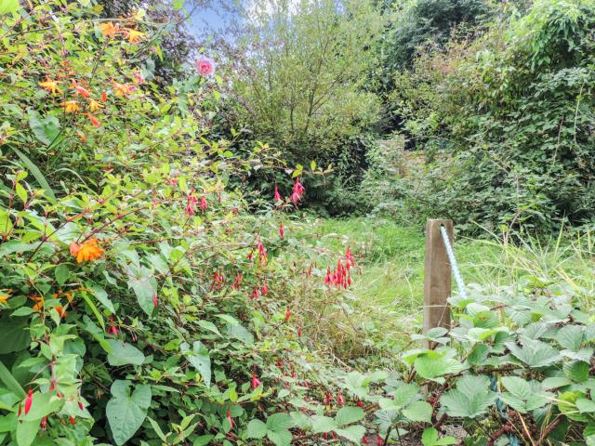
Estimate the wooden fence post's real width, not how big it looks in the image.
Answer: About 0.10 meters.
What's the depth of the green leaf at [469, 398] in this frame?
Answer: About 1.26 meters.
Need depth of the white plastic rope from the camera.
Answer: About 1.73 meters.
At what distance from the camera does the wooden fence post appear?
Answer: About 1.93 meters.
